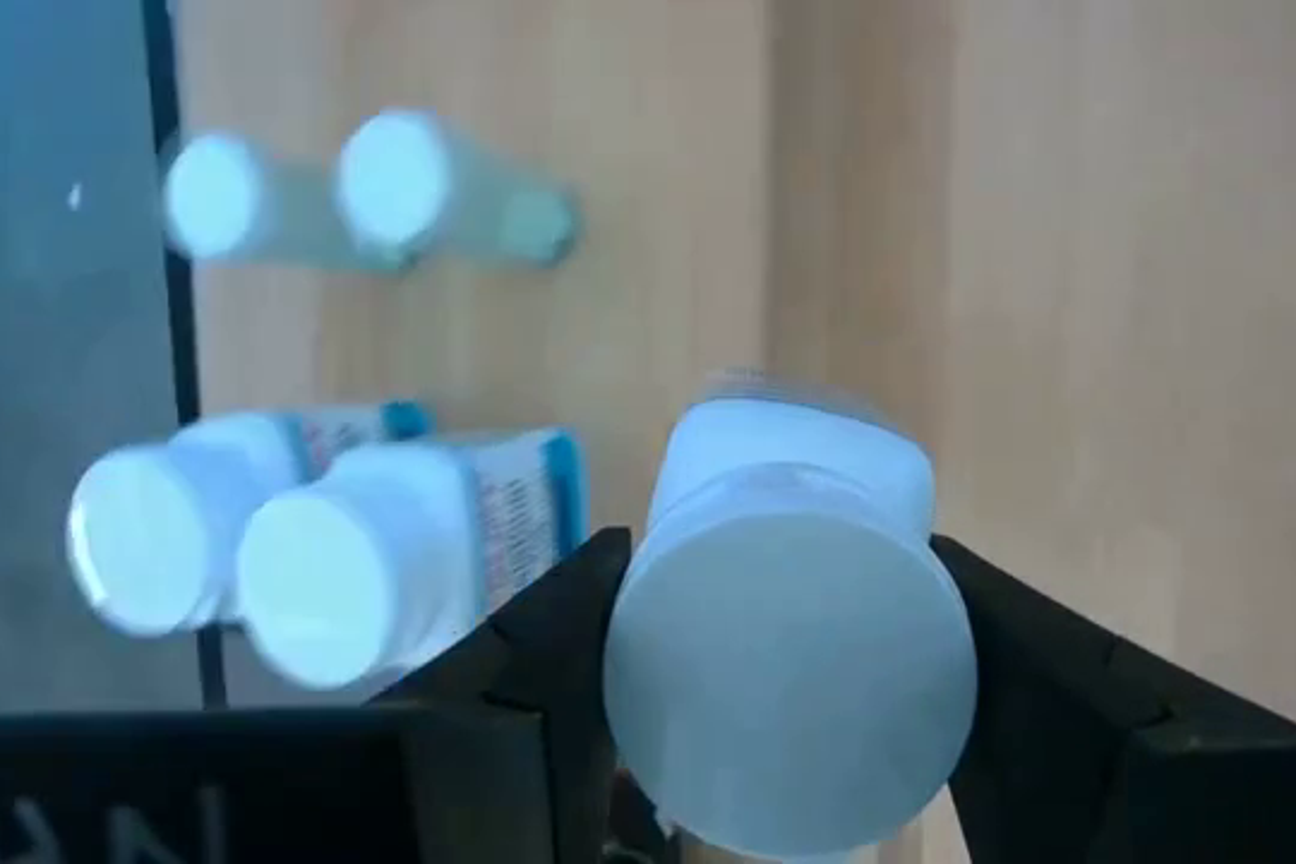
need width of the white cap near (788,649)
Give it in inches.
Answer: 1.5 inches
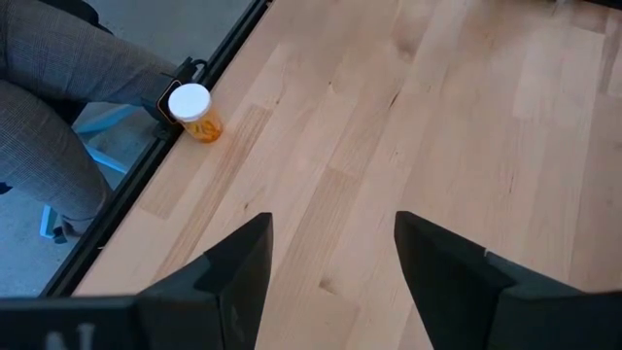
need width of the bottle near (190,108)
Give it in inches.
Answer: 1.5 inches
